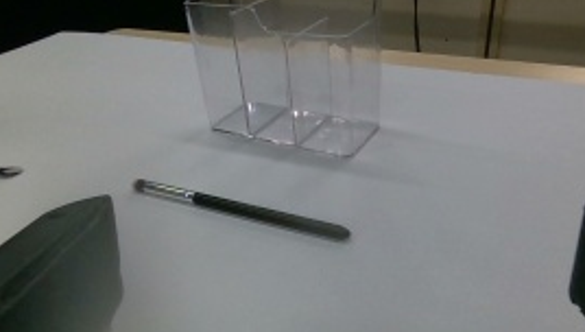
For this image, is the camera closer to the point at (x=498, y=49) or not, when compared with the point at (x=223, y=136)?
Nope.
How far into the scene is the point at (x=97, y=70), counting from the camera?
Approximately 539 mm.
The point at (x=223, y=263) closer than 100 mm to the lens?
Nope.
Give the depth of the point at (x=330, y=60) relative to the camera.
Approximately 293 mm.
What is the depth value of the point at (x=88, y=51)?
Roughly 608 mm.
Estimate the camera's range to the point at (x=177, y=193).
Estimated at 305 mm.
